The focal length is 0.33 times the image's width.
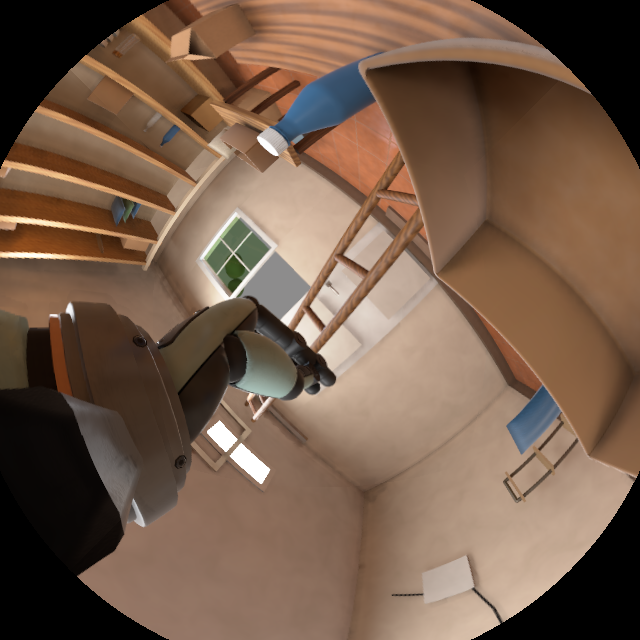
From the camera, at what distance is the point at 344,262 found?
944mm

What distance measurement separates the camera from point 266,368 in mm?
80

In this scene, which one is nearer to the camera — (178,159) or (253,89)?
(253,89)

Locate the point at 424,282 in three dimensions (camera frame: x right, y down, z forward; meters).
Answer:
(1.144, -0.410, 2.119)

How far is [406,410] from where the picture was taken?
2342mm

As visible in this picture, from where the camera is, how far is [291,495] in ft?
5.823

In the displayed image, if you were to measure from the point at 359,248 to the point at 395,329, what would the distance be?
0.990m

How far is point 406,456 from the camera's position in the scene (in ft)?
7.851

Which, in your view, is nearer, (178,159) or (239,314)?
(239,314)

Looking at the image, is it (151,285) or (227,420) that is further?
(151,285)

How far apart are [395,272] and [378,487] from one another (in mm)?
3078

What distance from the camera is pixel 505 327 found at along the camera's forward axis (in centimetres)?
21.0

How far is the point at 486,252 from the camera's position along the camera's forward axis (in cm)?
24.9

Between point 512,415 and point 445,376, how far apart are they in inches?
42.48

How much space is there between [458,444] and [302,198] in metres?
3.744

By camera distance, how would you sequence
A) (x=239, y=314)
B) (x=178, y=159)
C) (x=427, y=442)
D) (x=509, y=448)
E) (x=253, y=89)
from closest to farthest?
(x=239, y=314) → (x=253, y=89) → (x=509, y=448) → (x=178, y=159) → (x=427, y=442)

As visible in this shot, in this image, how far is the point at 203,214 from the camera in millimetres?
2617

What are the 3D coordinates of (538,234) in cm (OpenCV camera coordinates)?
(31.0, -12.1, 16.9)

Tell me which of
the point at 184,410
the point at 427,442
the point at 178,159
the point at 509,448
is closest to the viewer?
the point at 184,410

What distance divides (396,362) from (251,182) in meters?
3.023

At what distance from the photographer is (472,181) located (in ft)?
0.591

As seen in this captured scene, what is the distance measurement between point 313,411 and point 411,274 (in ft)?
6.672

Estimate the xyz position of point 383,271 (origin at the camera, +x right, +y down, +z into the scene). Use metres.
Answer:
(0.237, -0.181, 0.759)
